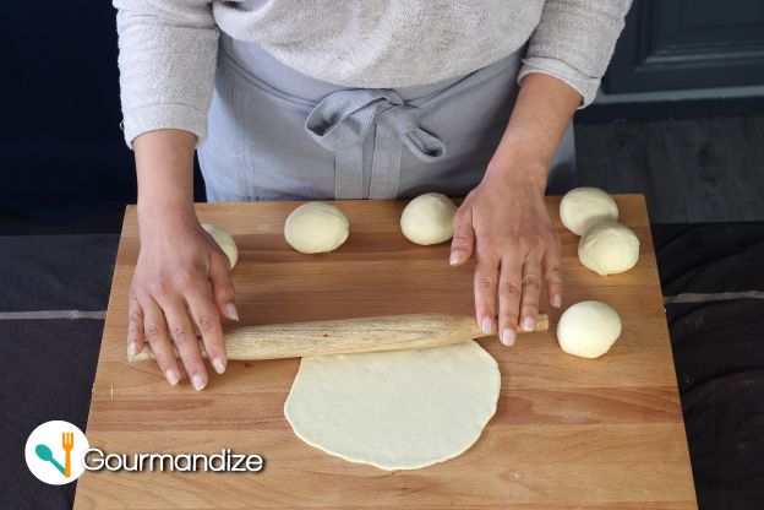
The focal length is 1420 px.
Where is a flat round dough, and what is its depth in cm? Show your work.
Pixel: (394, 405)
Opposite edges: (284, 412), (497, 395)
Apparent size = sqrt((497 - 284)^2 + (412 - 395)^2) = 214 px
True size: about 19.8 cm
Distance from the camera = focal length * true size / apparent size = 1420 * 19.8 / 214 = 131.4 cm
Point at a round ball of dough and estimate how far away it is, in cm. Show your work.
Pixel: (316, 228)
Opposite edges: (284, 231), (349, 226)
Apparent size = sqrt((349 - 284)^2 + (231 - 226)^2) = 65 px
True size: about 6.5 cm
Distance from the camera = focal length * true size / apparent size = 1420 * 6.5 / 65 = 142.0 cm
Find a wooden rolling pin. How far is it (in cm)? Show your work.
Pixel: (349, 336)
Opposite edges: (129, 358), (547, 321)
Apparent size = sqrt((547 - 129)^2 + (358 - 321)^2) = 420 px
True size: about 39.5 cm
Distance from the camera = focal length * true size / apparent size = 1420 * 39.5 / 420 = 133.5 cm
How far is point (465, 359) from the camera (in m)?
1.348
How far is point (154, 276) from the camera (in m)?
1.311
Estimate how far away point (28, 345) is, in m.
1.539
